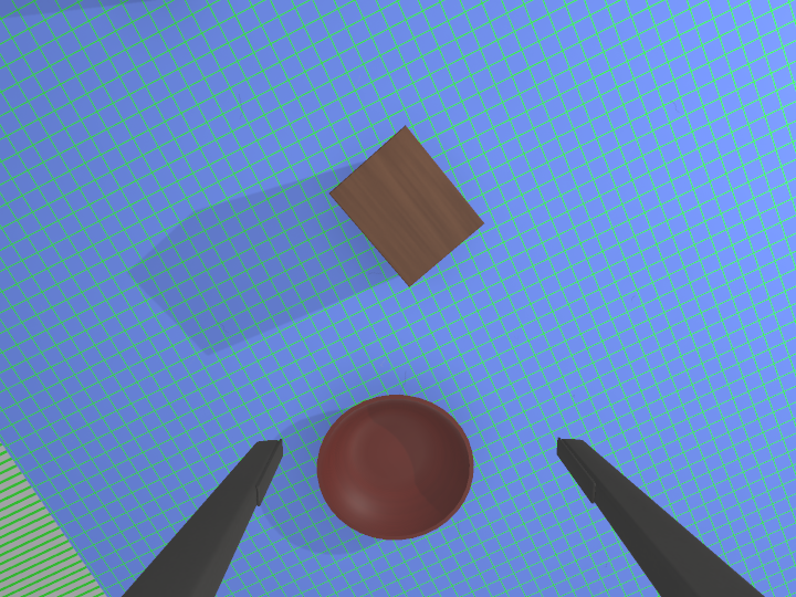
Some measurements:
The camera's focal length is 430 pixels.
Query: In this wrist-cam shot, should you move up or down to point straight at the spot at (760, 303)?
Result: up
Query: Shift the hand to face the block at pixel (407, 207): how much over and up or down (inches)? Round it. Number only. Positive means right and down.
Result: [0, -3]
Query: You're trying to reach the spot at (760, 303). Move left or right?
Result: right
